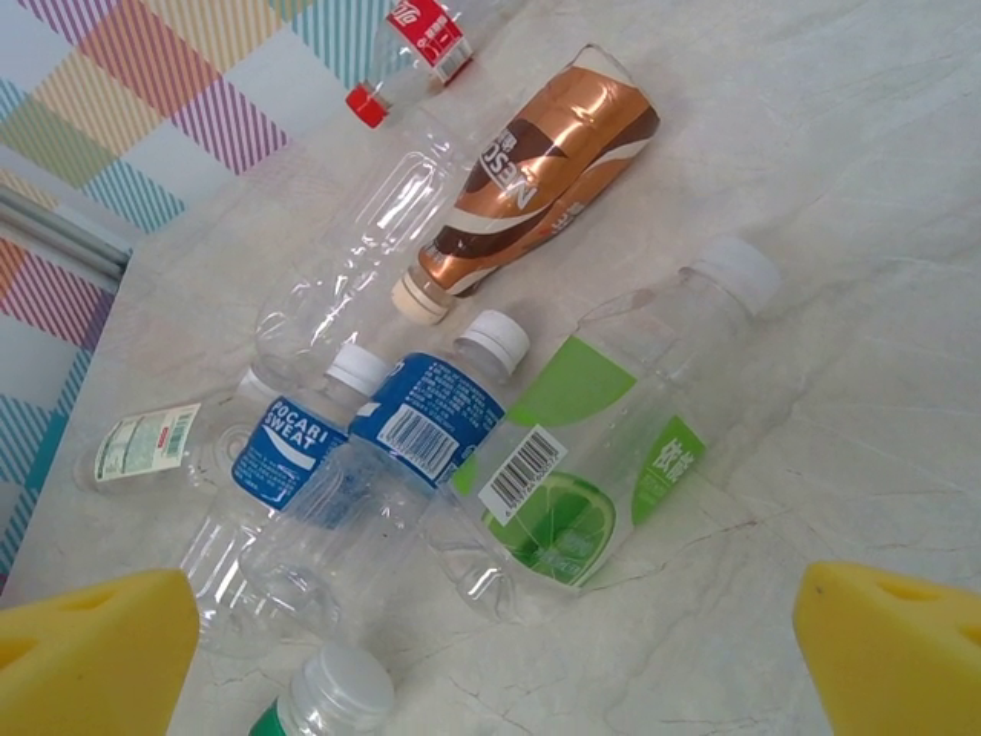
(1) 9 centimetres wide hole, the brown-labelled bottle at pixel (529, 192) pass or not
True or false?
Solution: true
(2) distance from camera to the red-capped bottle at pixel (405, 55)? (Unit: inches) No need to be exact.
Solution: 17
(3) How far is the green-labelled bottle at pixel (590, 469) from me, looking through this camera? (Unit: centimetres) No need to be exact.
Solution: 20
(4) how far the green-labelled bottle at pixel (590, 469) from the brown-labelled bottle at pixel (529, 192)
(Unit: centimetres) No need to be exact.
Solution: 15
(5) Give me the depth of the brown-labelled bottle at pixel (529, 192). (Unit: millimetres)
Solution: 290
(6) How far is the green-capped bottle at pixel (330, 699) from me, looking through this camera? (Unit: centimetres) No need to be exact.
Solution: 23
